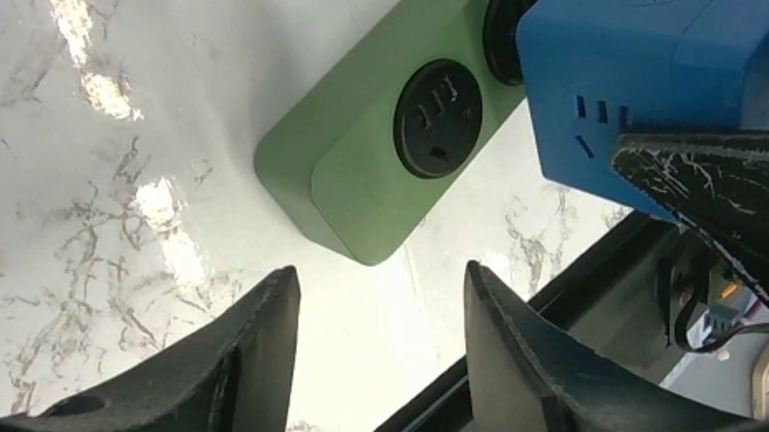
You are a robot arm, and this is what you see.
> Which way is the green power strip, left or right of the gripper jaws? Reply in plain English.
Going by the photo, left.
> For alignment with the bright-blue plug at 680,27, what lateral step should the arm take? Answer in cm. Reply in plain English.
Maybe 6.9 cm to the right.
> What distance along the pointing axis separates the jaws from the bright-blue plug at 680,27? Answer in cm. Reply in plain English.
The bright-blue plug at 680,27 is 4.4 cm ahead.
